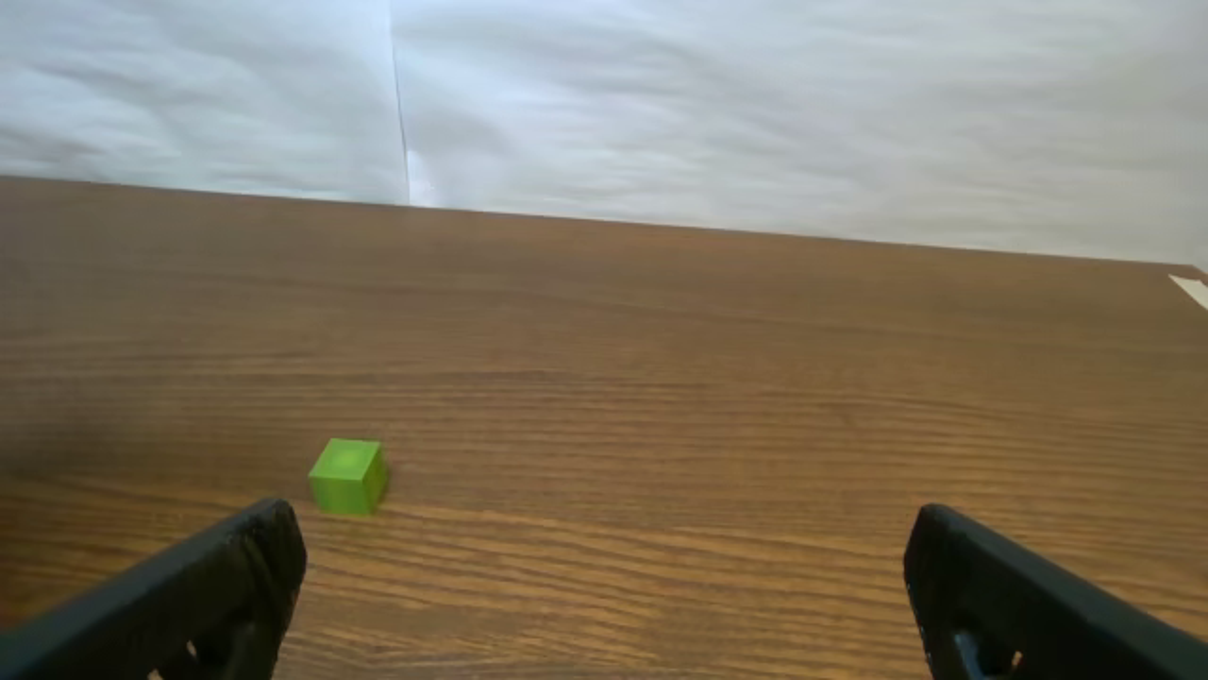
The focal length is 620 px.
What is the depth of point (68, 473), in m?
0.323
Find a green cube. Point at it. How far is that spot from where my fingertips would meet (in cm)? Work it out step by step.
Where the fingertips would meet: at (603, 536), depth ≈ 9.9 cm
Green cube: at (350, 469), depth ≈ 30.5 cm
Forward = object depth − fingertip depth = 30.5 − 9.9 = 20.6 cm
Right of the fingertips ≈ -12.4 cm
Down from the fingertips ≈ 3.0 cm
Total distance = √(forward² + right² + down²) = √(20.6² + (-12.4)² + 3.0²) = 24.2 cm
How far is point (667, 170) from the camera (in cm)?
60.3
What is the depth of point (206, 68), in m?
0.578
